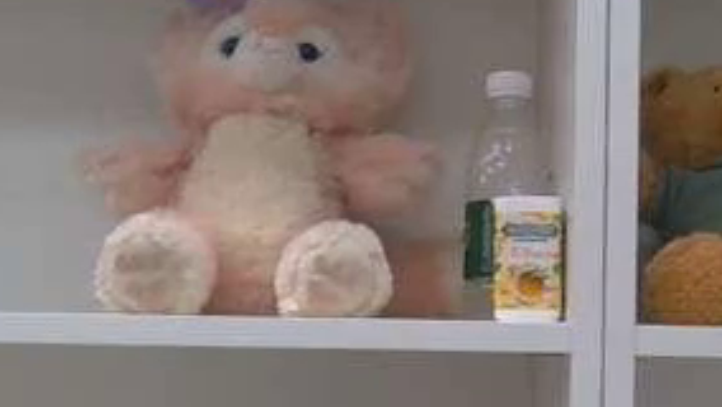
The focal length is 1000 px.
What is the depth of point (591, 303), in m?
0.59
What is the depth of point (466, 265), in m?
0.71
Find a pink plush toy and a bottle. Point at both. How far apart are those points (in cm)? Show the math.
Pink plush toy: at (252, 212), depth ~ 67.8 cm
Bottle: at (507, 161), depth ~ 69.4 cm
Offset across the image ~ 17.7 cm
Depth offset = 69.4 - 67.8 = 1.6 cm
Distance = sqrt(offset across the image**2 + depth offset**2) = sqrt(17.7**2 + 1.6**2) = 17.8 cm
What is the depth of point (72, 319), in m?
0.59
